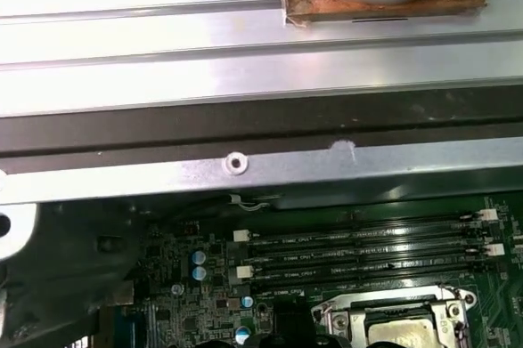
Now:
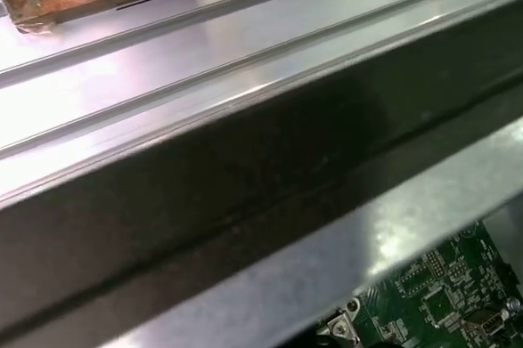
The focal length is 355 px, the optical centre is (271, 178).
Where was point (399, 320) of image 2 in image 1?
[506, 330]
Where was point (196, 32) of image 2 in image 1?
[405, 53]
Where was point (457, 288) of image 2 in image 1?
out of view
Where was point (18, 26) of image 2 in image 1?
[288, 17]
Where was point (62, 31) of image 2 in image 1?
[312, 28]
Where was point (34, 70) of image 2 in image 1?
[286, 49]
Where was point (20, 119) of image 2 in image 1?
[268, 79]
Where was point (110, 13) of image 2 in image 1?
[346, 23]
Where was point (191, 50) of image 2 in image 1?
[397, 65]
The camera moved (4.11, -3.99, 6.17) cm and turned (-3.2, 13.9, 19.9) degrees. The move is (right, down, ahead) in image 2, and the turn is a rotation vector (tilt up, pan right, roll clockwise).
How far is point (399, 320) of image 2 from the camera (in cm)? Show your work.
Same point in image 1: (506, 330)
Lens distortion: small
With the camera's turn undone = (506, 330) rotated by (3.2, -13.9, -19.9) degrees = (424, 228)
Shift in y = 228 - 320 = -92 px
Pixels from centre = 228 - 178 = 50 px
Depth = (focal length * move down - pixels from centre * move ahead) / shift = (355 * (-3.99) - 50 * 6.17) / (-92) = (-1416.45 - 308.5) / (-92) = -1724.95 / (-92) = 18.7 cm
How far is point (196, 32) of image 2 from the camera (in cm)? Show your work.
Same point in image 1: (405, 53)
Lens distortion: small
With the camera's turn undone = (405, 53) rotated by (3.2, -13.9, -19.9) degrees = (265, 14)
Shift in x = 265 - 196 = 69 px
Pixels from centre = 265 - 271 = -6 px
Depth = (focal length * move right - pixels from centre * move ahead) / shift = (355 * 4.11 - (-6) * 6.17) / 69 = (1459.05 - (-37.02)) / 69 = 1496.07 / 69 = 21.7 cm
